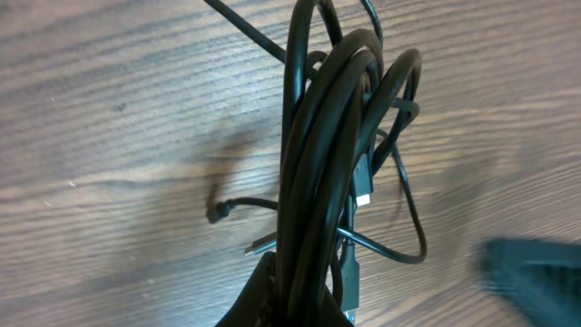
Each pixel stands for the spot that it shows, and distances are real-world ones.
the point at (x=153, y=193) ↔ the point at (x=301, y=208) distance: 18.6 cm
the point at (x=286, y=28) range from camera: 23.7 cm
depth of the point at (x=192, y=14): 21.8 cm
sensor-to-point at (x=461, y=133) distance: 28.2 cm
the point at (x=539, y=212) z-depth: 30.9 cm
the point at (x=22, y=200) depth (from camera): 19.4 cm
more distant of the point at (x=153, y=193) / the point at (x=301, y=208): the point at (x=153, y=193)
